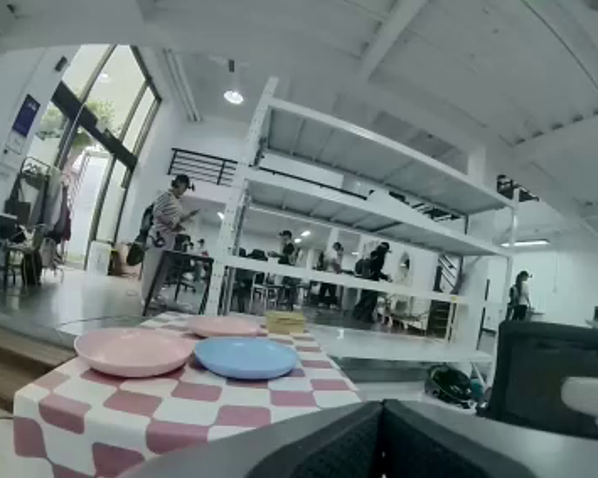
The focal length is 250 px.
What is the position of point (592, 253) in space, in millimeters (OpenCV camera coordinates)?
(5446, 19, 2764)

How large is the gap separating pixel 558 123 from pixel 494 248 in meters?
1.709

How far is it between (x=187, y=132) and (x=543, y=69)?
7670 mm

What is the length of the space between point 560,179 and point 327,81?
10.896ft

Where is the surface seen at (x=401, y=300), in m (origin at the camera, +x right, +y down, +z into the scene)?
(1.896, 1.144, 4.385)

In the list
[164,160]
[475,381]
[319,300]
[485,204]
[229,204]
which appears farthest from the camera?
[164,160]

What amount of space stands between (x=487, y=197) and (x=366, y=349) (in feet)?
4.876

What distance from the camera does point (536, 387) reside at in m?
0.397

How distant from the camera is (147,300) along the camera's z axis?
2674 mm

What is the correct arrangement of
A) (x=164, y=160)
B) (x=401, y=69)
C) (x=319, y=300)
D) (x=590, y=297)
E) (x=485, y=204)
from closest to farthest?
(x=485, y=204) → (x=401, y=69) → (x=590, y=297) → (x=319, y=300) → (x=164, y=160)

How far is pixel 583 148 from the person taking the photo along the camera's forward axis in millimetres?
1652

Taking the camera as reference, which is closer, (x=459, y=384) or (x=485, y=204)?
(x=459, y=384)

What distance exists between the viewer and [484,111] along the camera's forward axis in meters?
2.022

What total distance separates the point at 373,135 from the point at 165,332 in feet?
4.440

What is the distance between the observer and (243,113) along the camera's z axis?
6.955m

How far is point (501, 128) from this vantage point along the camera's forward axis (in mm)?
2125

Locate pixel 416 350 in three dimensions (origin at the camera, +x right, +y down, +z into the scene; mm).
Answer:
(771, 760, 1470)

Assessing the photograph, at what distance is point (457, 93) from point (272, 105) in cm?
182.5

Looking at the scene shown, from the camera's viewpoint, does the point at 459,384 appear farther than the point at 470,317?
No

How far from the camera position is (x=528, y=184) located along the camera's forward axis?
7.548 feet

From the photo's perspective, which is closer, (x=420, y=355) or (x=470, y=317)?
(x=420, y=355)

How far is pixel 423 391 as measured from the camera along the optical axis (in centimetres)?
168.0

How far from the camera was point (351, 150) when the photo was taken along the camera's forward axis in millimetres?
1675
